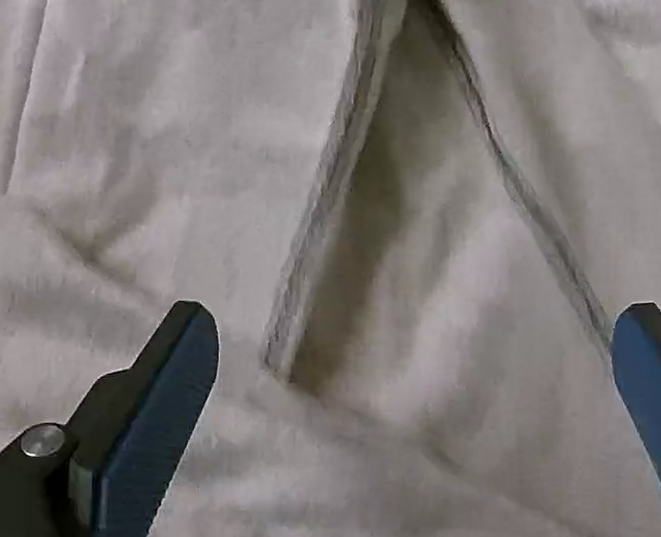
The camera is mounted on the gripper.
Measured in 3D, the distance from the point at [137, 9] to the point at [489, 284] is 4.8 inches.
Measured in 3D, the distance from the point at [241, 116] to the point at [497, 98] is 2.6 inches.
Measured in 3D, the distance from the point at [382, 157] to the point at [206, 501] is 4.6 inches.
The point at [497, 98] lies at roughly 6.0 inches from the camera.
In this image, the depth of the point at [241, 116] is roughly 6.2 inches.
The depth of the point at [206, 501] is 7.2 inches.
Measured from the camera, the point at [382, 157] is 6.5 inches away.
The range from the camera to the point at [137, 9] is 6.2 inches.
